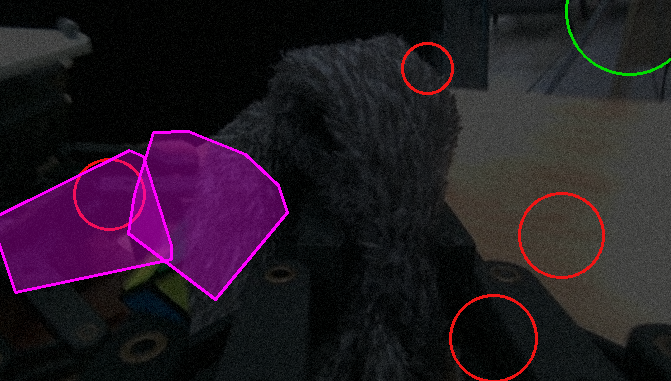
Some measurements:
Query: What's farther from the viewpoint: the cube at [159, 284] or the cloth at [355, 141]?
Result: the cube
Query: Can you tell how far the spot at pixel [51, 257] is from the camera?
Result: roughly 13.3 centimetres
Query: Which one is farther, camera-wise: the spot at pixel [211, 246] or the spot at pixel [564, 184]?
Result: the spot at pixel [564, 184]
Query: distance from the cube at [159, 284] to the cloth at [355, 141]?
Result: roughly 7.6 centimetres
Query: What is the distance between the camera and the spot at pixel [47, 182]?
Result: roughly 14.1 centimetres
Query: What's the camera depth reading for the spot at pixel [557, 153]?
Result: roughly 36.2 centimetres
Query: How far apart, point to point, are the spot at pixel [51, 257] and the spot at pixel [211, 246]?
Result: roughly 8.3 centimetres
